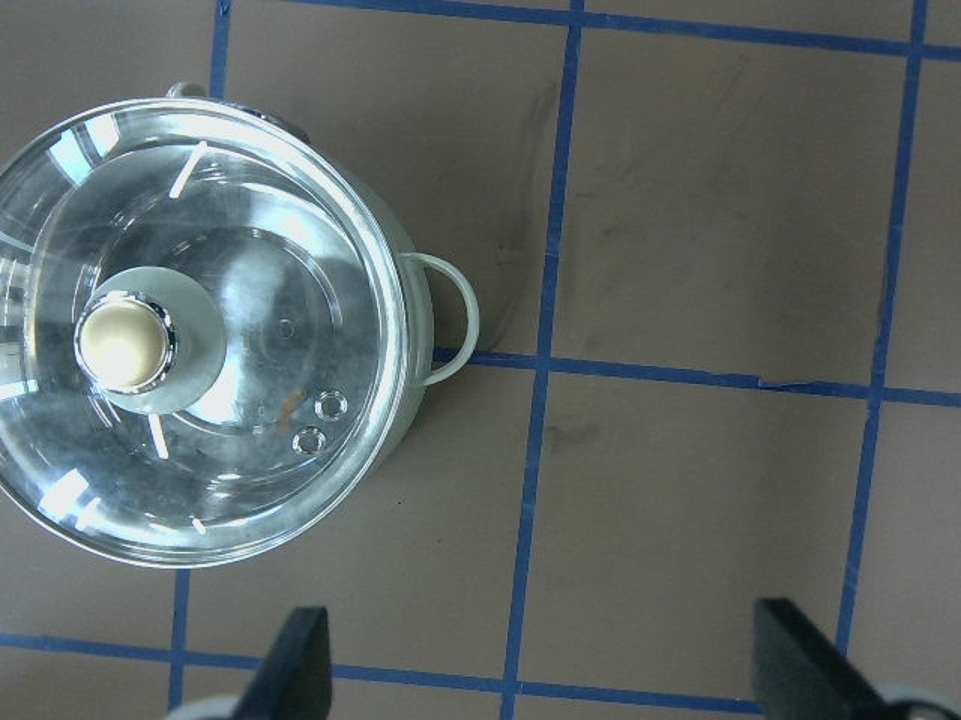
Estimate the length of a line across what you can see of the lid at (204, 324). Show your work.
True span ~ 23.3 cm
Opposite edges: (204, 101), (204, 563)
Apparent span = 563 - 101 = 462 px
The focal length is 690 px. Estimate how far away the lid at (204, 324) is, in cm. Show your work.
Distance = focal length * true span / apparent span = 690 * 23.3 / 462 = 34.8 cm
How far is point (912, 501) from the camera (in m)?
0.490
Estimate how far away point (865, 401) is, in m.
0.486
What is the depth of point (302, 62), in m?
0.474
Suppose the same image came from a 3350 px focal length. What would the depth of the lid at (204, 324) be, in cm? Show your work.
Distance = focal length * true span / apparent span = 3350 * 23.3 / 462 = 169.0 cm
